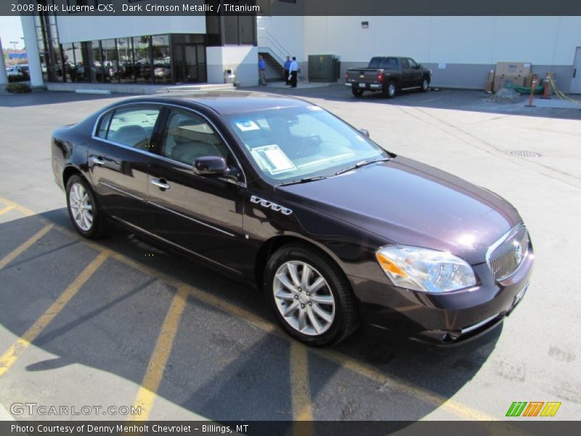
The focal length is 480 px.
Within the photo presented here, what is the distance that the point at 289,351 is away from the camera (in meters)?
3.33

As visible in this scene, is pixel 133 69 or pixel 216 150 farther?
pixel 133 69

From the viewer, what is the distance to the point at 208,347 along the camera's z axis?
3.38 m

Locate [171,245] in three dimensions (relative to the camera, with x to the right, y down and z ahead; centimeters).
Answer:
(-107, 24, 425)

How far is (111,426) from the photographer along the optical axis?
270cm

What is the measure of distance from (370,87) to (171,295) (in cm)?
1890

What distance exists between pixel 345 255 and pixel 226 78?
2557 centimetres

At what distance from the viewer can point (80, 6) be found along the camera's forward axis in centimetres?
3031

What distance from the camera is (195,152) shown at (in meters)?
3.97

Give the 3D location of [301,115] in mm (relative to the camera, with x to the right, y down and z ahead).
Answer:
(105, -959, 4441)

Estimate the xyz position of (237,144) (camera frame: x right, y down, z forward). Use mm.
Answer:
(-409, -567, 3695)

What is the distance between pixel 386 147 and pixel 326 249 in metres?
7.57

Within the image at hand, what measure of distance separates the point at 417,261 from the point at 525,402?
106cm

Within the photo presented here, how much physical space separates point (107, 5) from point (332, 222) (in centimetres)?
3050

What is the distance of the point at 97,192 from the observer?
16.3ft

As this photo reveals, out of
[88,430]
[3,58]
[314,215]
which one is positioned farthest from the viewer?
[3,58]

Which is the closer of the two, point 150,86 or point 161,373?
point 161,373

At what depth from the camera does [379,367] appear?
317 cm

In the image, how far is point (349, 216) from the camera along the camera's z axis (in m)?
3.11

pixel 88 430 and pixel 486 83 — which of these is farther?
pixel 486 83

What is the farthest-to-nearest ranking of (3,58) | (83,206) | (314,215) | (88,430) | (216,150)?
1. (3,58)
2. (83,206)
3. (216,150)
4. (314,215)
5. (88,430)

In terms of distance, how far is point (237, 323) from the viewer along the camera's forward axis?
3.68 meters

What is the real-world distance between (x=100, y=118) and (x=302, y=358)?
11.4 ft
